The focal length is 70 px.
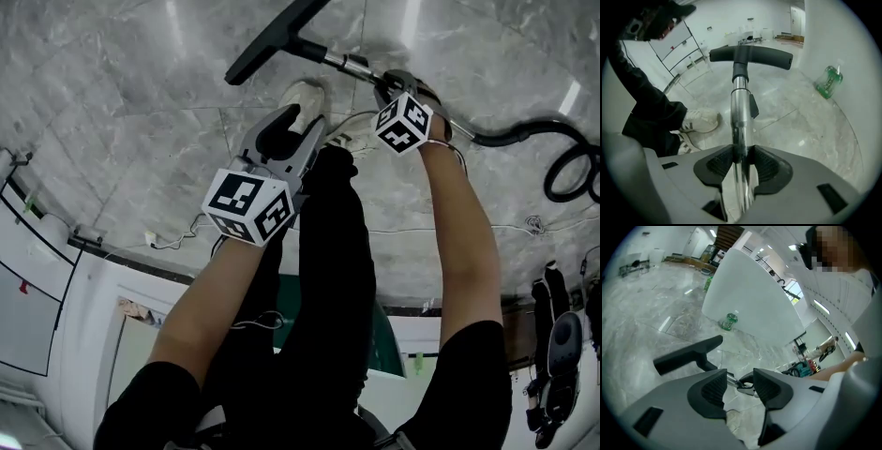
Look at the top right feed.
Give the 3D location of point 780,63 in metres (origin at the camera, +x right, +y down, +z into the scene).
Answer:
(0.100, -0.134, 0.144)

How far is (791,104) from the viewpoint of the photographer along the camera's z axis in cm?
26.1

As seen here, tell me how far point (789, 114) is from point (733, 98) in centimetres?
24.3

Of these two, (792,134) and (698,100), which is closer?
(792,134)

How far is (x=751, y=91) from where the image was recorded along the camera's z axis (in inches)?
13.75

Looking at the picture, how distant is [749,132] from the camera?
0.11m

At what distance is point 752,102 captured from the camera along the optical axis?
12.2 cm

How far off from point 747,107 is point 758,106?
0.614 ft

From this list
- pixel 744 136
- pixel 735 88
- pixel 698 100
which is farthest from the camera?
pixel 698 100

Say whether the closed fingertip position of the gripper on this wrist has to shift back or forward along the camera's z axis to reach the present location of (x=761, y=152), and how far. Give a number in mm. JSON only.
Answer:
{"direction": "back", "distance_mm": 21}

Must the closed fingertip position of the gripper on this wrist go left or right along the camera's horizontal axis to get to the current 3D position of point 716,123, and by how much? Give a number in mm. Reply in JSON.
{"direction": "left", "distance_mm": 115}

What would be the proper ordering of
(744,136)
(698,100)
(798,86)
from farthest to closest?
(698,100) → (798,86) → (744,136)

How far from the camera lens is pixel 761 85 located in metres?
0.36

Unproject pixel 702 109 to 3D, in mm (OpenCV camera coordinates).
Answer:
(-183, -9, 270)

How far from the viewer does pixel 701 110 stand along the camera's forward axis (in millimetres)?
265

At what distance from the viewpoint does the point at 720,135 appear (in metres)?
0.26

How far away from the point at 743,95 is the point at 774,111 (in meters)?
0.20

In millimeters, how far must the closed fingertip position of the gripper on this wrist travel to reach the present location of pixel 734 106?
64

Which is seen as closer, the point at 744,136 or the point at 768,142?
the point at 744,136

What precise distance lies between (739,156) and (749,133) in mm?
41

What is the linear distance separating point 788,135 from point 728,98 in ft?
1.08

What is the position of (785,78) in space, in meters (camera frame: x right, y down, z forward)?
(0.261, -0.212, 0.352)

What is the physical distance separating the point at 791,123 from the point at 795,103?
110 millimetres

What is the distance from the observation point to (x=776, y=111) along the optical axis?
10.31 inches

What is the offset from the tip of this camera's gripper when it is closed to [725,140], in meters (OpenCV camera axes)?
(-0.065, 0.059, 0.141)

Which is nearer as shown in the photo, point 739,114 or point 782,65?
point 739,114

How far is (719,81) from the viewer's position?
0.48 m
